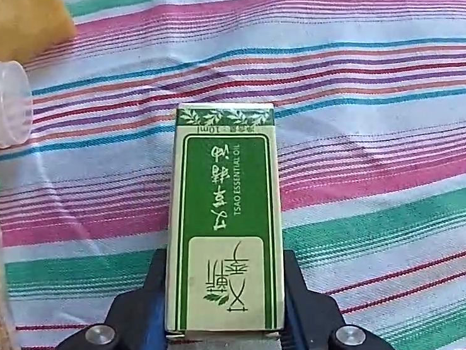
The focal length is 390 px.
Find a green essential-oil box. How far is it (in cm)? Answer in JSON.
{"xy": [225, 216], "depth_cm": 10.2}
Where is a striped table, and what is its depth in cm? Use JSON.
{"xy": [445, 71], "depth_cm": 15.8}
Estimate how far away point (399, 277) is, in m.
0.12
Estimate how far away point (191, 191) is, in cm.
10.5
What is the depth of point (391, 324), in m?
0.11
